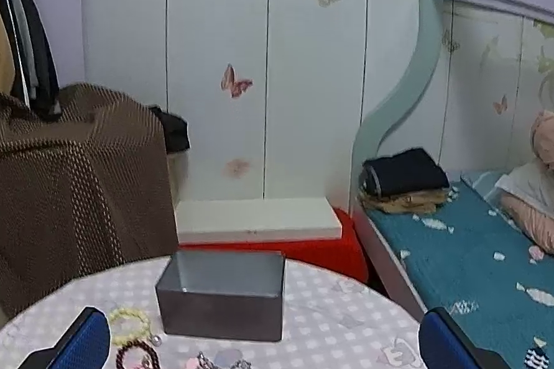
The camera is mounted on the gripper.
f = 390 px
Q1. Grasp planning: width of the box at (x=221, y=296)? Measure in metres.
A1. 0.141 metres

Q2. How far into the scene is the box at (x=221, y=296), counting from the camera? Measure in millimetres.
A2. 401 millimetres

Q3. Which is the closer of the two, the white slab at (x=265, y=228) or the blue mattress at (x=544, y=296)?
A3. the blue mattress

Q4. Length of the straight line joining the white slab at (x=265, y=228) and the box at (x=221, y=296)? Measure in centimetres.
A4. 97.0 centimetres

